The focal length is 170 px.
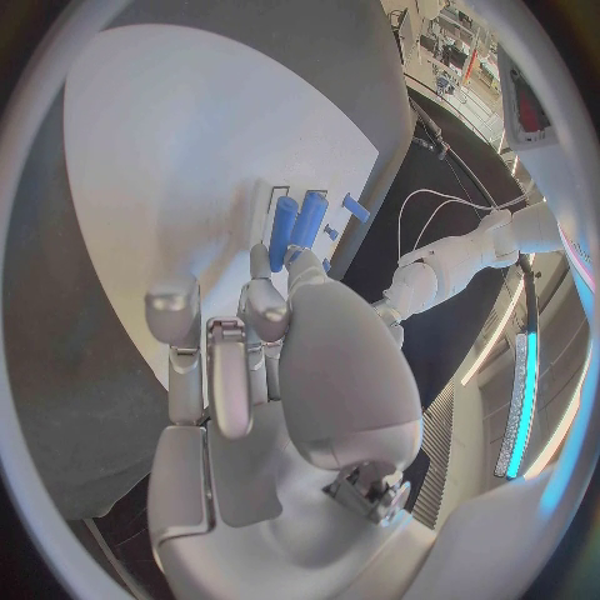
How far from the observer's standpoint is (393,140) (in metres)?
0.280

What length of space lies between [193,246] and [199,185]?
34 mm

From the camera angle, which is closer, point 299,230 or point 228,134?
point 228,134

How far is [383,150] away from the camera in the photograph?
0.873 feet

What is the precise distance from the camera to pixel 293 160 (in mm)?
121

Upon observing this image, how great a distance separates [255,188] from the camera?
11.1 cm

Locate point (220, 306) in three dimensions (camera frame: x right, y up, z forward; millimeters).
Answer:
(-74, -6, 160)

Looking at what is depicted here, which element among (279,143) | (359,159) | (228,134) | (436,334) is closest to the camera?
(228,134)

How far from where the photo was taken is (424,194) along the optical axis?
494 mm

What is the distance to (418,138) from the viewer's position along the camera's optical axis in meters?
0.433

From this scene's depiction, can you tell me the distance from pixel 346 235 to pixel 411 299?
0.683 ft

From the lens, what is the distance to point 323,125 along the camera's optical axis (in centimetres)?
12.0

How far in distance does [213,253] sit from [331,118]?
0.478ft

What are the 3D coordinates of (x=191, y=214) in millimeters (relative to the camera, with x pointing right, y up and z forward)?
(-61, 41, 85)

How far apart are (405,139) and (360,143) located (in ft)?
1.232

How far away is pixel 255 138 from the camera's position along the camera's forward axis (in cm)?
8.7

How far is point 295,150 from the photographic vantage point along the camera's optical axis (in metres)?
0.117

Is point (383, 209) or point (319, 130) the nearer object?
point (319, 130)

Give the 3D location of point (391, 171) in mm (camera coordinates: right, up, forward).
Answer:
(317, 330, 429)

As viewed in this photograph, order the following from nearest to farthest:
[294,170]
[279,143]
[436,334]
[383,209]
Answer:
[279,143]
[294,170]
[383,209]
[436,334]

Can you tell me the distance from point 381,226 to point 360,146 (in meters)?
0.552

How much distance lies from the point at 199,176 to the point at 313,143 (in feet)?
0.339

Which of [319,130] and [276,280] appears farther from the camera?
[276,280]
